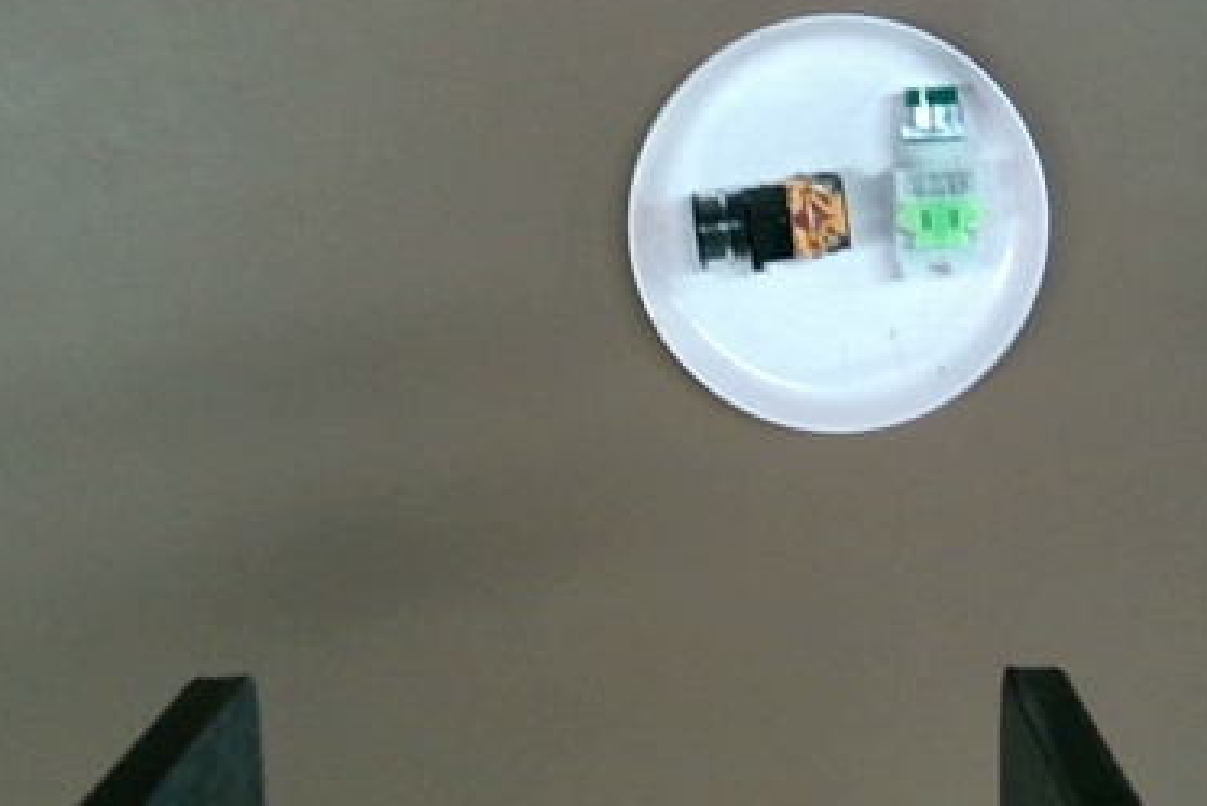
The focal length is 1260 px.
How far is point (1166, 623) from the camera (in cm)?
58.4
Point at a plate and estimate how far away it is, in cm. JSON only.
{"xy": [849, 341], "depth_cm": 57.5}
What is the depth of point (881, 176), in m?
0.566
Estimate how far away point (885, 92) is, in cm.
56.2
